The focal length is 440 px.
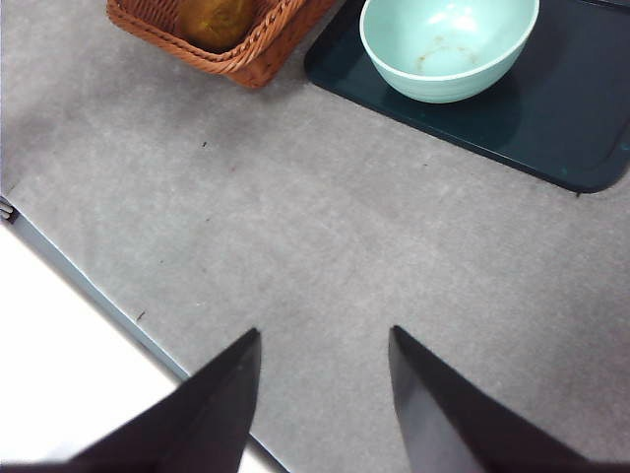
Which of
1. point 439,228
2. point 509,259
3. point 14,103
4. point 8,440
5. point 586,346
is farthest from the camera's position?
point 14,103

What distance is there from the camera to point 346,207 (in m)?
0.34

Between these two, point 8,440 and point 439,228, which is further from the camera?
point 8,440

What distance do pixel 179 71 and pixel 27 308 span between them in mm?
261

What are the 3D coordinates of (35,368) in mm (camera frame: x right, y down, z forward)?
(-230, 107, 357)

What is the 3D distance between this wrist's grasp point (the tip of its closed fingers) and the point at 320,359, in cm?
18.5

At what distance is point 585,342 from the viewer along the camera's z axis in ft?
0.86

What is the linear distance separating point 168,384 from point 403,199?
8.57 inches

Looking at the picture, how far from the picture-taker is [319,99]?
38.7 centimetres

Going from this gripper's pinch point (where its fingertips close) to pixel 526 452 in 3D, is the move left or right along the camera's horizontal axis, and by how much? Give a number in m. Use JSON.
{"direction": "right", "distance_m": 0.030}

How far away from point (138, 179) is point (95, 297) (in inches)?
4.33

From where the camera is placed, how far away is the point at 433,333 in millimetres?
287

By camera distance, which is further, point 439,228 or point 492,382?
point 439,228

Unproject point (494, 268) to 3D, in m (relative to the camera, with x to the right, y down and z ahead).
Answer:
(0.113, 0.022, 0.293)

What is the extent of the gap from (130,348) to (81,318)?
5.8cm

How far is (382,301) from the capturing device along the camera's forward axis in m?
0.30

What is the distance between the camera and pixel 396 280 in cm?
30.7

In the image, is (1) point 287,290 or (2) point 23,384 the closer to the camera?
(1) point 287,290

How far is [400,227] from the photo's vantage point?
321 millimetres

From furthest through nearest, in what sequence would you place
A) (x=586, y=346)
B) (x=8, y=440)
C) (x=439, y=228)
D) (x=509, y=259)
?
(x=8, y=440) → (x=439, y=228) → (x=509, y=259) → (x=586, y=346)

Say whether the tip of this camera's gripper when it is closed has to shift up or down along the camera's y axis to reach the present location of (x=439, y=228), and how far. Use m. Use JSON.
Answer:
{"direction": "up", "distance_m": 0.035}

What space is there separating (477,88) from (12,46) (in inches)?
22.13

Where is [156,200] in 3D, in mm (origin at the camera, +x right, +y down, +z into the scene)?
(-147, -30, 391)

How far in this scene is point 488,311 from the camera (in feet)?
0.93

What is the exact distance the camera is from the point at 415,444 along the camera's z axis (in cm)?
9.8

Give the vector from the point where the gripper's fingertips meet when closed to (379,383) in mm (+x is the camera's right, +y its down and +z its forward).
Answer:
(35, 66, 161)

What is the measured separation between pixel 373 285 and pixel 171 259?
0.17m
